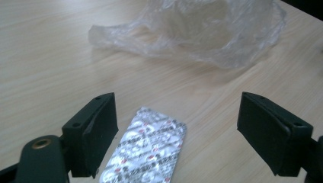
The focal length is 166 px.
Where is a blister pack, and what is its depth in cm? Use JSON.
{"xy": [147, 152], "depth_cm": 15.6}
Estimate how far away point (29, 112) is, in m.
0.176
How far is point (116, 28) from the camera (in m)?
0.227
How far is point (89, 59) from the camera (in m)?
0.233
